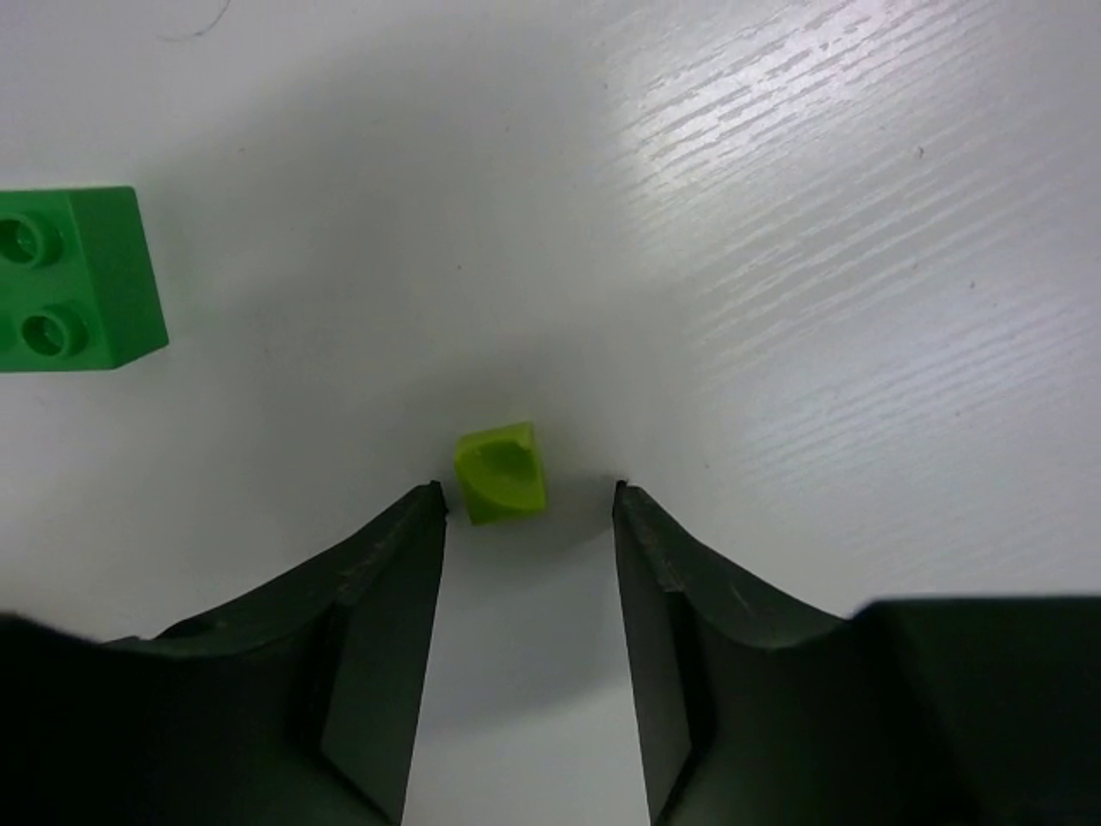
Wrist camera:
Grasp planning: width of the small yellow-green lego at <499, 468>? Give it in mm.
Probably around 17 mm.
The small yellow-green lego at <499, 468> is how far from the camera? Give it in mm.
That's 141 mm.
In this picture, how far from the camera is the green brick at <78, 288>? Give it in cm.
About 12 cm.
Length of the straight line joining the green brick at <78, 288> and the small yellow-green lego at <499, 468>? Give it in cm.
I'd say 8 cm.
